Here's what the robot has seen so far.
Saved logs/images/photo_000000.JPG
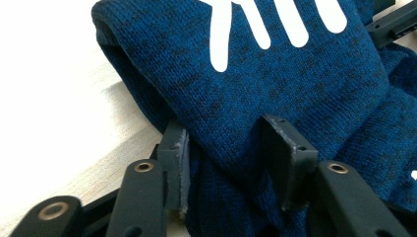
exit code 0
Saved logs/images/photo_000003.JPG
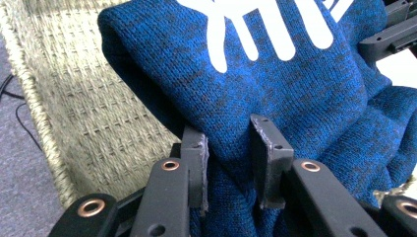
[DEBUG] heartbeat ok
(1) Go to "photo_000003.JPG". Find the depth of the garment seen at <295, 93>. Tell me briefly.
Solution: 12.2 centimetres.
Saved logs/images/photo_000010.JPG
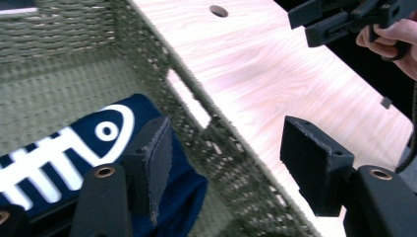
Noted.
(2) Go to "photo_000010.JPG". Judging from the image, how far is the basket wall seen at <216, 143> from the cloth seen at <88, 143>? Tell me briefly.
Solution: approx 12.6 centimetres
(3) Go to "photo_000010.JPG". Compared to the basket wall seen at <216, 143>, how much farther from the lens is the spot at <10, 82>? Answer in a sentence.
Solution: My estimate is 4.6 centimetres.
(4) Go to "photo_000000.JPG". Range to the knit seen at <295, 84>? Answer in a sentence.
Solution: The camera is 11.7 centimetres from the knit seen at <295, 84>.
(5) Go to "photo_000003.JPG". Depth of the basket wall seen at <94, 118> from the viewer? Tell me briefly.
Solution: Estimated at 23.3 centimetres.
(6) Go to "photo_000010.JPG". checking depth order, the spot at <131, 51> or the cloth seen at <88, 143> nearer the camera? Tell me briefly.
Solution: The cloth seen at <88, 143>, it seems.
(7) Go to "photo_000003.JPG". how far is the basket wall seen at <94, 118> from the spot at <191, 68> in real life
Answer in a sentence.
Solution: I'd say 19.3 centimetres.
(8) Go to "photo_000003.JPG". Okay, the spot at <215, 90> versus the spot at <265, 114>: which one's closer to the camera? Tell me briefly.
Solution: Looks like the spot at <215, 90>.
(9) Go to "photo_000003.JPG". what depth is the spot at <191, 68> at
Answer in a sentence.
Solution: The spot at <191, 68> sits about 8.3 centimetres away.
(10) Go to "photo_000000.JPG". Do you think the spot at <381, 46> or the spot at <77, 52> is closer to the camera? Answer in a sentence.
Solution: The spot at <77, 52> is closer to the camera.
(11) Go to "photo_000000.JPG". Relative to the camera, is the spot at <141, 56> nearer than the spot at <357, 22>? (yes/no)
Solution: Yes
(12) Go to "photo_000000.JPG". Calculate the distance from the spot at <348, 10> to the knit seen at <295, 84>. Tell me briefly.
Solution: approx 5.3 centimetres
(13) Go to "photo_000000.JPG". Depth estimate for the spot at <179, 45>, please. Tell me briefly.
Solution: Depth: 8.1 centimetres.
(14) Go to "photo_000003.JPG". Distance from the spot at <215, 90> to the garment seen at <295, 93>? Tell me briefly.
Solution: Straight line: 5.9 centimetres.
